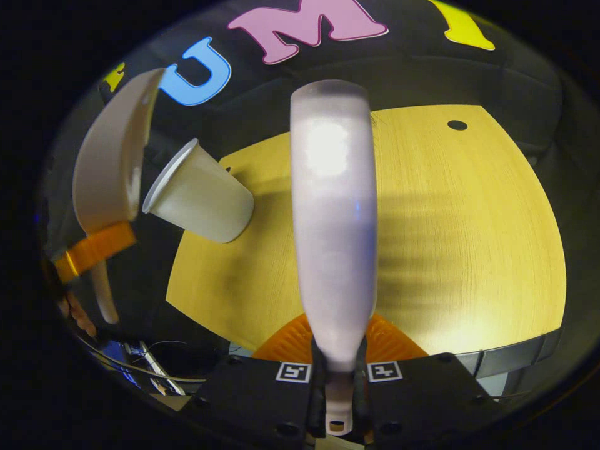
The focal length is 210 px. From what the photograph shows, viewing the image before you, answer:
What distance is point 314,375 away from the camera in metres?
0.062

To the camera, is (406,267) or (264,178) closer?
(406,267)

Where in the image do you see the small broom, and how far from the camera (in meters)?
(335, 212), 0.089 meters

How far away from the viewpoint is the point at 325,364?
0.086 metres

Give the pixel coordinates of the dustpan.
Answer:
[110, 162]

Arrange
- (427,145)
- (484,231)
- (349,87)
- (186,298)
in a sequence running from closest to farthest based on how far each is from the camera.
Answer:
(349,87) < (484,231) < (427,145) < (186,298)

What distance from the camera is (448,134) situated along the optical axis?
0.344m

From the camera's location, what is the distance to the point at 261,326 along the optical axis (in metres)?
0.351

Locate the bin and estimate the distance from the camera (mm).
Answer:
[197,194], 382 mm

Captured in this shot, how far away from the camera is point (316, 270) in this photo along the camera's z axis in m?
0.095

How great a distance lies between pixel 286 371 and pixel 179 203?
0.405 m

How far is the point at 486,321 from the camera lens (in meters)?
0.161

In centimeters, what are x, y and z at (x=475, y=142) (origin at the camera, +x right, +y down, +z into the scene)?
(40.0, -23.4, 29.6)

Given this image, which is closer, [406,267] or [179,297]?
[406,267]

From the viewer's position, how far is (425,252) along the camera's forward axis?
270mm

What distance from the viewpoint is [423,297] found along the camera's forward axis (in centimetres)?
24.0

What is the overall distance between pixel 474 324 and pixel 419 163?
369 millimetres

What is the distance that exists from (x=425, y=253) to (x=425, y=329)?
0.139 m

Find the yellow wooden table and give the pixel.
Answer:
(463, 237)

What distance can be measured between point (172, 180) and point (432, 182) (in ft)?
1.655

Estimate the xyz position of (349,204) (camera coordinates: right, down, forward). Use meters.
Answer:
(0.022, -0.011, 0.089)
